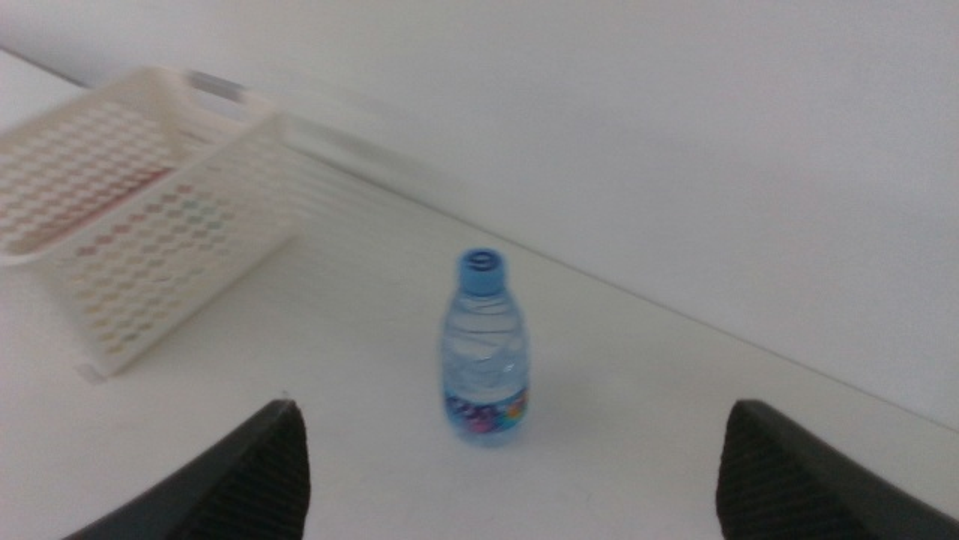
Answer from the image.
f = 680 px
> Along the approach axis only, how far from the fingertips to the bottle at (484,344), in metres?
about 0.30 m
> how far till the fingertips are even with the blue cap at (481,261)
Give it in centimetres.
about 29 cm
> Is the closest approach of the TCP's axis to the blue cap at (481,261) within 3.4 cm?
no
